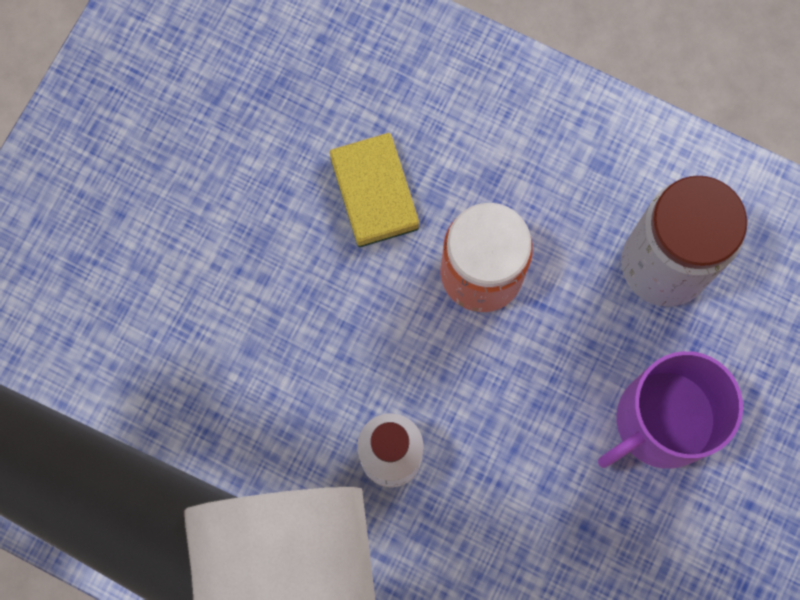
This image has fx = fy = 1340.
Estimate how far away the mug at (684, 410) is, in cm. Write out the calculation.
Real size: about 10.7 cm
Edges: (617, 409), (742, 411)
Size in the image = sqrt((742 - 617)^2 + (411 - 409)^2) = 125 px
Depth = focal length * real size / size in the image = 1340 * 10.7 / 125 = 114.7 cm
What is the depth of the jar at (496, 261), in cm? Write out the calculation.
Real size: about 7.0 cm
Edges: (444, 241), (525, 272)
Size in the image = sqrt((525 - 444)^2 + (272 - 241)^2) = 87 px
Depth = focal length * real size / size in the image = 1340 * 7.0 / 87 = 107.8 cm
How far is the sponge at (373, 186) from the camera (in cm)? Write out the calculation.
Real size: about 9.0 cm
Edges: (359, 141), (389, 238)
Size in the image = sqrt((389 - 359)^2 + (238 - 141)^2) = 102 px
Depth = focal length * real size / size in the image = 1340 * 9.0 / 102 = 118.2 cm
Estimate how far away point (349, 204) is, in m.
1.170
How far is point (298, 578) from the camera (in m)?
0.457
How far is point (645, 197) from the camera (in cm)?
119.6
